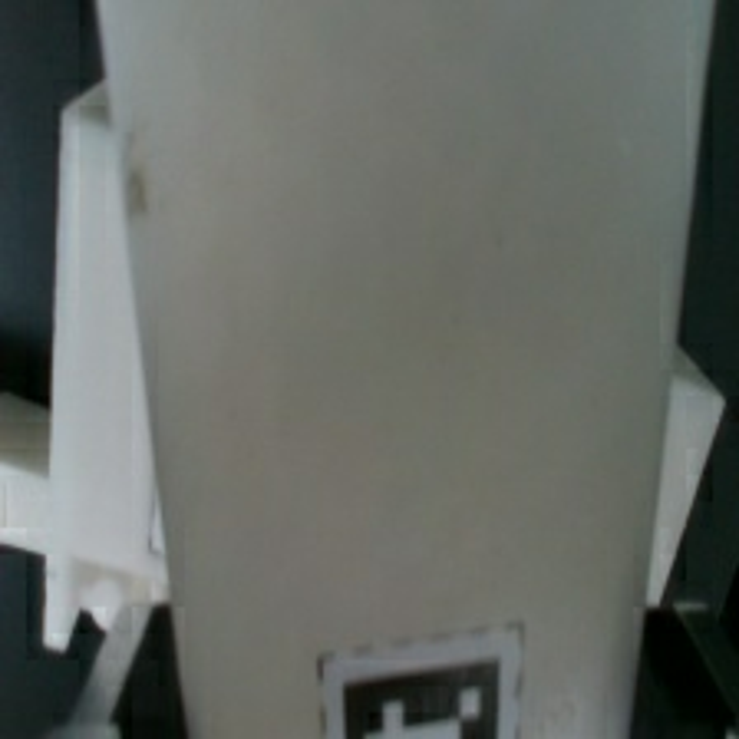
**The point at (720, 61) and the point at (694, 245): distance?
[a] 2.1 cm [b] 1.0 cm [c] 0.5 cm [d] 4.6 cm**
d

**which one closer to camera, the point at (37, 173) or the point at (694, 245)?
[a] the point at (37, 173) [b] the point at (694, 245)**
a

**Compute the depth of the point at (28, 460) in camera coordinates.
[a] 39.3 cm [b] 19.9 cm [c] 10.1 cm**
b

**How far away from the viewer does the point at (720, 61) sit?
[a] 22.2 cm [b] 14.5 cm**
a

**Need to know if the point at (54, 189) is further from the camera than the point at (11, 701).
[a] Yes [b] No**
b

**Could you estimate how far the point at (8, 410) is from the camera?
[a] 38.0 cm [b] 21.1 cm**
b

